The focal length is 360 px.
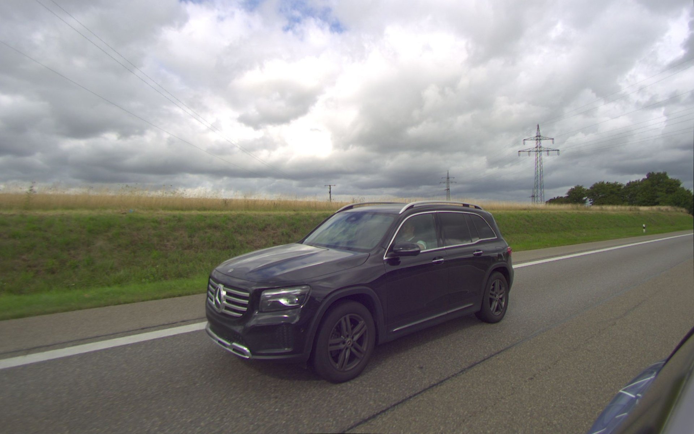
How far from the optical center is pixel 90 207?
11.2 m

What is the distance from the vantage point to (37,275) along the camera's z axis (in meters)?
7.41

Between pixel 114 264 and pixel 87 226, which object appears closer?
pixel 114 264

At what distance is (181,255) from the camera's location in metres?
9.63

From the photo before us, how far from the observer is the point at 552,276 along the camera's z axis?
28.9 ft

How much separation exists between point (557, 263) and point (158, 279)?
11.4 meters

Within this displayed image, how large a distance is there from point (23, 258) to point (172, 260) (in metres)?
2.93

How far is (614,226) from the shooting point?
117ft

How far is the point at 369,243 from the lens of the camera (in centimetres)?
567

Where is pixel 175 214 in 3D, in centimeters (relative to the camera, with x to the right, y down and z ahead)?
(-507, 6, 1089)

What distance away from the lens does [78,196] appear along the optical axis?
11956 mm

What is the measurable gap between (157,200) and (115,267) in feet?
17.7

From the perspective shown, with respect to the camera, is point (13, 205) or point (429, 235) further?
point (13, 205)

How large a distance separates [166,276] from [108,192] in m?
6.14

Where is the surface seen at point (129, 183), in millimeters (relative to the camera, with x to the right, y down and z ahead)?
(-8687, -1162, 14661)

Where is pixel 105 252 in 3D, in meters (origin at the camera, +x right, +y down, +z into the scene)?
(-5.72, 0.93, 8.66)

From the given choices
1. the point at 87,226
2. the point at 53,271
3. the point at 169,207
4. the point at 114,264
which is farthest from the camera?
the point at 169,207

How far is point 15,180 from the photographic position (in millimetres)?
10693

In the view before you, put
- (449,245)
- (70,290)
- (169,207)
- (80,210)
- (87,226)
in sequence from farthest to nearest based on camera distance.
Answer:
(169,207), (80,210), (87,226), (70,290), (449,245)

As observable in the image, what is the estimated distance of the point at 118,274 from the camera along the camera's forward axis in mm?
8180

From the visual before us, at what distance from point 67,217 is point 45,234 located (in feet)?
3.10

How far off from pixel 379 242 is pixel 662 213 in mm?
73181
